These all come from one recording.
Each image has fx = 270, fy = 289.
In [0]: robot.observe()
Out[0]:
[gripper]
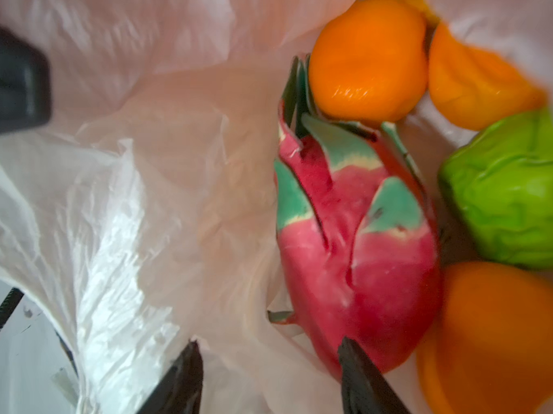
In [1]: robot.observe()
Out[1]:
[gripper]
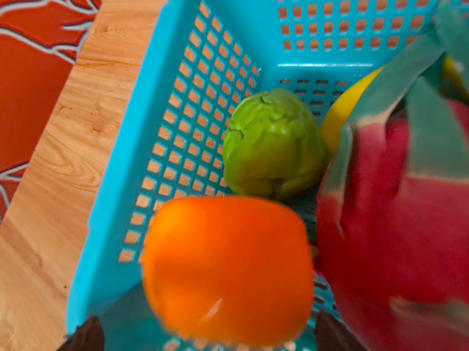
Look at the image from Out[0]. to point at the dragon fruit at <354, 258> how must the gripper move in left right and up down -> Move the gripper 3 cm to the right and 2 cm up.
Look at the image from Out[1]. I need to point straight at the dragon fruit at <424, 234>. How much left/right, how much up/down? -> Shift it 8 cm to the right and 2 cm up.
